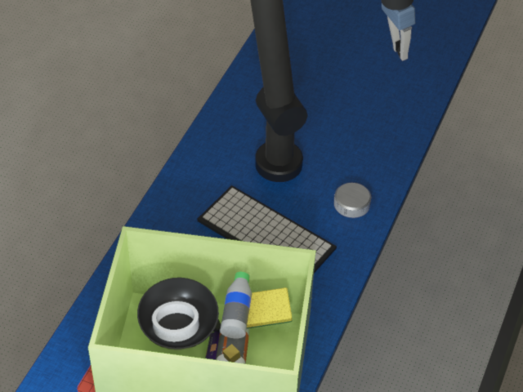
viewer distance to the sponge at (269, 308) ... 237 cm.
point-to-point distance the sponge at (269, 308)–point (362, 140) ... 68 cm.
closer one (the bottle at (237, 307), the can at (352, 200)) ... The bottle.
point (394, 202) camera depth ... 277 cm.
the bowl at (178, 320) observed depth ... 237 cm.
